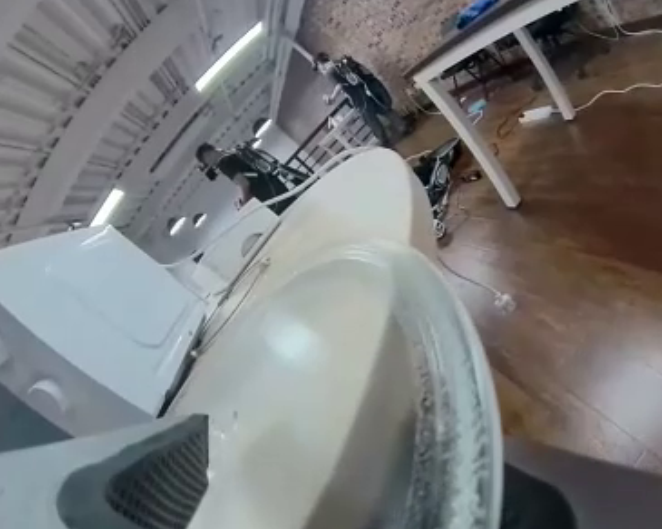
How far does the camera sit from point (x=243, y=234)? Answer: 560 mm
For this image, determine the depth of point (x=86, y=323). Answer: 207 mm
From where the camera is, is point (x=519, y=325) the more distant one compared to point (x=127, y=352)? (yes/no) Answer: yes
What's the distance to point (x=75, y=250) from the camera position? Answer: 269 mm
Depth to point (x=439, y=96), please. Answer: 911 mm
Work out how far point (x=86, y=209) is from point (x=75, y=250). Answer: 4489 mm
